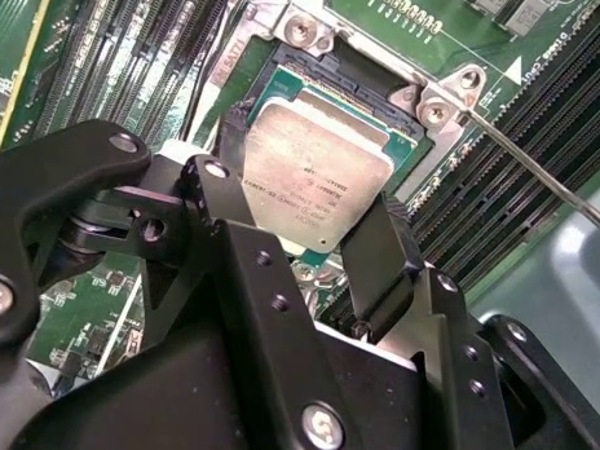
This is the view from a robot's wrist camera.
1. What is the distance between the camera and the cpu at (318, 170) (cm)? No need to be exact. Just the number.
15
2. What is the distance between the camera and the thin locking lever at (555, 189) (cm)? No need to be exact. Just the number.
12
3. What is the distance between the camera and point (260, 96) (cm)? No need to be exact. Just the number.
14
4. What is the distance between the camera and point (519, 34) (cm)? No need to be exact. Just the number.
14
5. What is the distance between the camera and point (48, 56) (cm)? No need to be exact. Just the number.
12
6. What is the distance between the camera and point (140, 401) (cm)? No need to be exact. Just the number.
6
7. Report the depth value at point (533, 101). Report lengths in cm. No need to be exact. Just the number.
15
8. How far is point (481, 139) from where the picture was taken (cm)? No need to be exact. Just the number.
16
